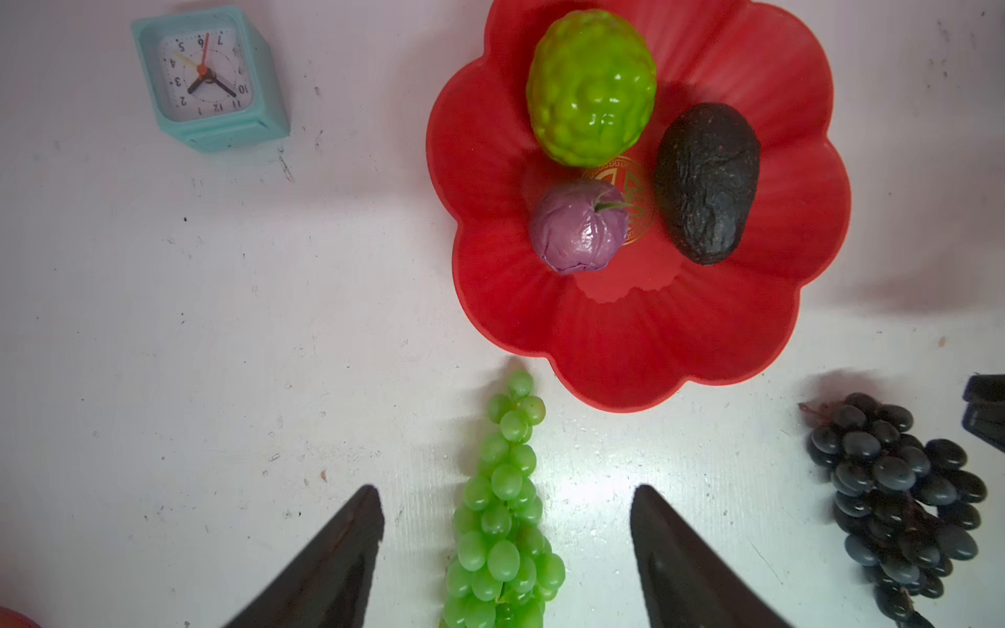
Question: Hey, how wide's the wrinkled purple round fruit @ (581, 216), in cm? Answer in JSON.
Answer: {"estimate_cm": 5.7}

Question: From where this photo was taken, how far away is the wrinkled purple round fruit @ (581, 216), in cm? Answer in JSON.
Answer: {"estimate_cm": 19.6}

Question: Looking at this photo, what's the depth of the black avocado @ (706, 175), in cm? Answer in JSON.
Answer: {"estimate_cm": 20.5}

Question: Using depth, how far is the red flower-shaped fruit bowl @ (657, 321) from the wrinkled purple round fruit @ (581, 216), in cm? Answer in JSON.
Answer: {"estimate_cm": 9.9}

